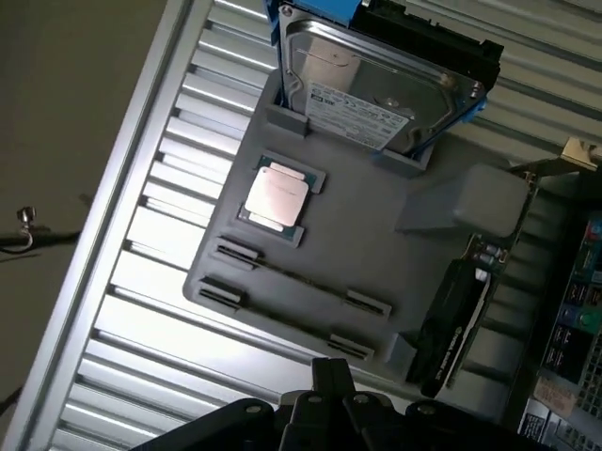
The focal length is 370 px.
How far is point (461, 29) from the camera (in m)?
0.320
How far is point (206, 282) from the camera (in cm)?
28.3
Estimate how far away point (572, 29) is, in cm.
31.8
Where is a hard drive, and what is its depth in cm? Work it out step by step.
Location: (388, 80)
Edges: (279, 39), (477, 109)
Size in pixels = √((477 - 279)² + (109 - 39)²) = 210 px
Physical size ≈ 10.4 cm
Distance = focal length · physical size / size in pixels = 370 · 10.4 / 210 = 18.3 cm
